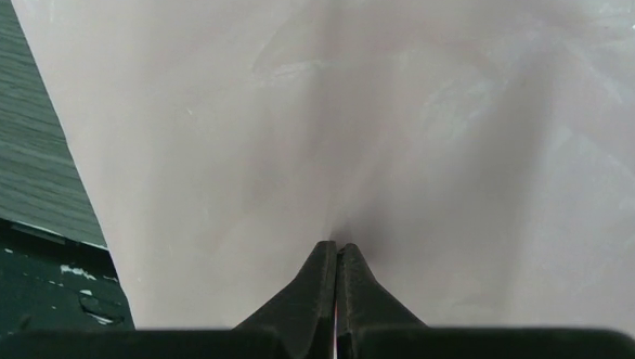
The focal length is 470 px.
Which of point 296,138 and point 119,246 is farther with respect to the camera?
point 119,246

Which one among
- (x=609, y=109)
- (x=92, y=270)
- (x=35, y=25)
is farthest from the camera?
(x=92, y=270)

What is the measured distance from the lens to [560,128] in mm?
130

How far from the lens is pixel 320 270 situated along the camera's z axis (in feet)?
0.38

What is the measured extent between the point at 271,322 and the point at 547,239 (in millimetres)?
96

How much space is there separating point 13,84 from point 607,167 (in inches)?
7.55

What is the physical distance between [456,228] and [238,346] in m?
0.12

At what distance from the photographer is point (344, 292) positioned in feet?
0.33

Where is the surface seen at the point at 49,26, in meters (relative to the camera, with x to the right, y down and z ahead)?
(-0.085, -0.049, 0.155)

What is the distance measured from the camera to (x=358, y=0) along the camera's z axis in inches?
5.22

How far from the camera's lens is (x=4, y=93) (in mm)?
167

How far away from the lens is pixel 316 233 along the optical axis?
0.15m

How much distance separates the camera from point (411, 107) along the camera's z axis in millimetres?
137

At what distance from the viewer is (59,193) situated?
6.78 inches

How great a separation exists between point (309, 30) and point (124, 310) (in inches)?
4.82

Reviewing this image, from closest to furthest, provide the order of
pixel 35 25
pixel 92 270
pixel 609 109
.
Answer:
1. pixel 609 109
2. pixel 35 25
3. pixel 92 270

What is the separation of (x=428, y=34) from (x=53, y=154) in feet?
0.43

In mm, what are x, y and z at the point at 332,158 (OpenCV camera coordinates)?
(5, -6, 146)

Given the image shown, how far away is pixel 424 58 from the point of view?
13.3cm

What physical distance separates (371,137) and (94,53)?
0.09 m

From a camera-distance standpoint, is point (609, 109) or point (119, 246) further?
point (119, 246)

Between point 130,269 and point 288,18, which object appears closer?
point 288,18

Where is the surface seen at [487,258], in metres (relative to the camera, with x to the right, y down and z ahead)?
(0.053, 0.025, 0.144)
